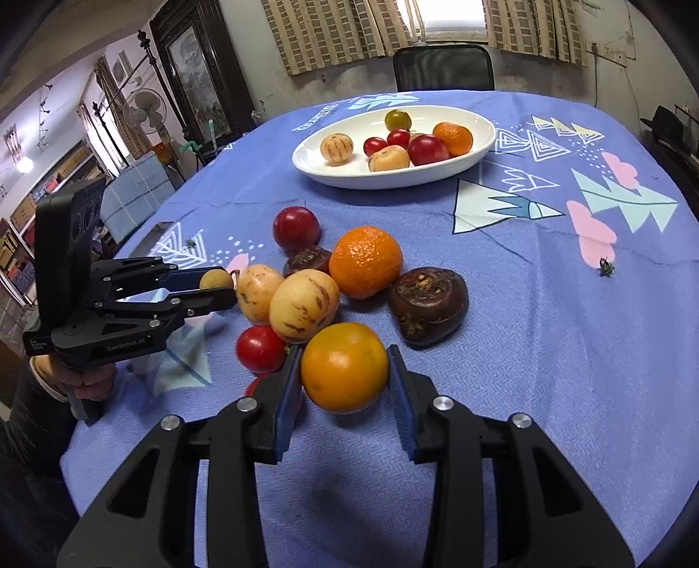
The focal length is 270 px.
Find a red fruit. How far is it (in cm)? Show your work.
Pixel: (295, 227)
Edge pixels: (273, 235), (317, 220)
Apparent size = √((317 − 273)² + (235 − 220)²) = 46 px
Physical size ≈ 4.0 cm
Depth = focal length × physical size / apparent size = 270 × 4.0 / 46 = 23.5 cm
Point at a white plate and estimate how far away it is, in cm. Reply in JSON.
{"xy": [353, 174], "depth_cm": 22.5}
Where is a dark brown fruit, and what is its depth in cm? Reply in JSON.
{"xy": [428, 300], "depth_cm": 13.7}
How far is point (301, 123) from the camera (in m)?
0.541
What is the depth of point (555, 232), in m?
0.164
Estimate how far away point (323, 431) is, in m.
0.128
